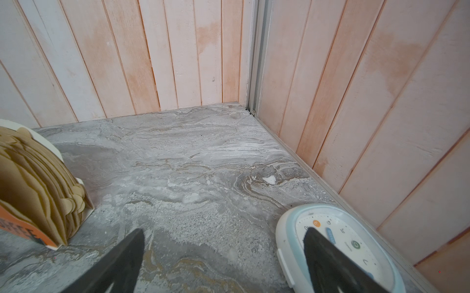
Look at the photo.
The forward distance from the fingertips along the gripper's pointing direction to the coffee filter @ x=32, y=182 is 8.2 cm.
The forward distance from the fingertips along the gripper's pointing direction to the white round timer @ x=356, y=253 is 3.1 cm.
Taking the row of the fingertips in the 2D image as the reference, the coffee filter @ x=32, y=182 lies above it.
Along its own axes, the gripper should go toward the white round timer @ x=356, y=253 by 12.6 cm right and 6.8 cm down.
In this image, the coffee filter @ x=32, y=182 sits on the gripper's left.
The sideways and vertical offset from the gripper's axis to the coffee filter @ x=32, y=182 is 20.6 cm left and 2.8 cm down.
